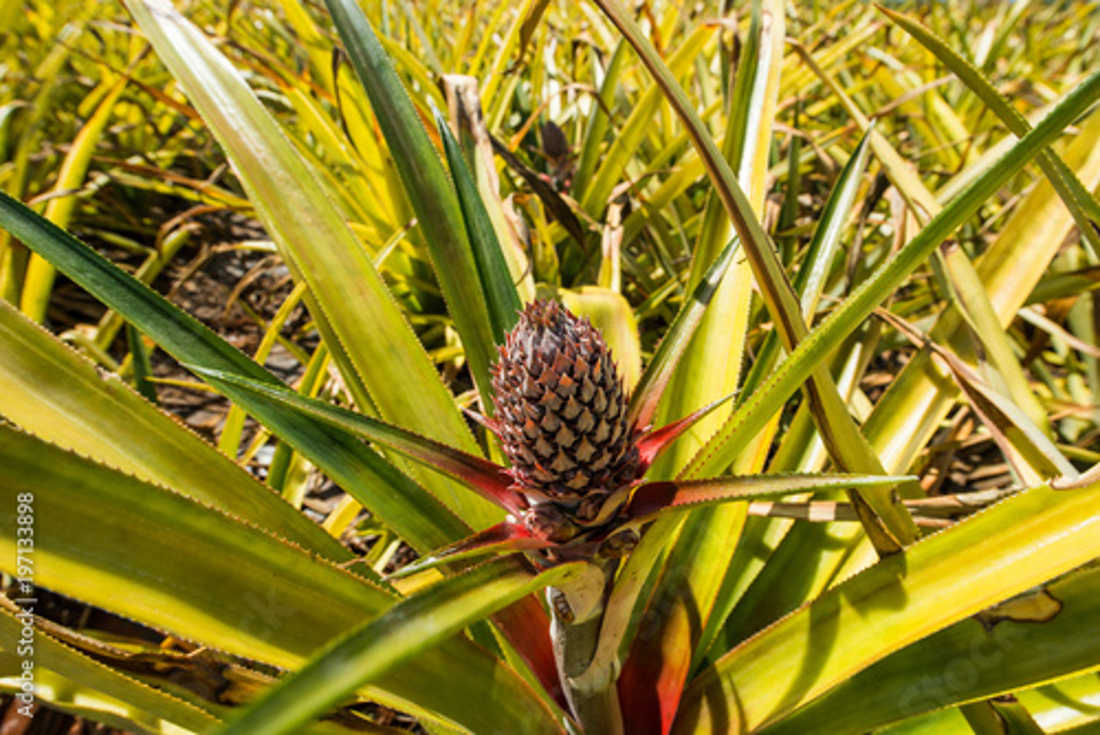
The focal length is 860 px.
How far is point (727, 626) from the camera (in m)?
0.525
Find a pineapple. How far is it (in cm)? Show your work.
Location: (562, 412)
Endpoints: (537, 302), (588, 518)
Apparent span = sqrt((588 - 537)^2 + (518 - 302)^2) = 222 px
Physical span ≈ 9.2 cm
Depth = focal length * physical span / apparent span = 860 * 9.2 / 222 = 35.6 cm
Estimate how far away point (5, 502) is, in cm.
31.5
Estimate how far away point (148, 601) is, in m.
0.339
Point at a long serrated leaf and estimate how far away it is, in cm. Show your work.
Location: (372, 432)
Endpoints: (192, 366), (522, 502)
Apparent span = sqrt((522 - 192)^2 + (502 - 366)^2) = 357 px
Physical span ≈ 15.6 cm
Depth = focal length * physical span / apparent span = 860 * 15.6 / 357 = 37.6 cm
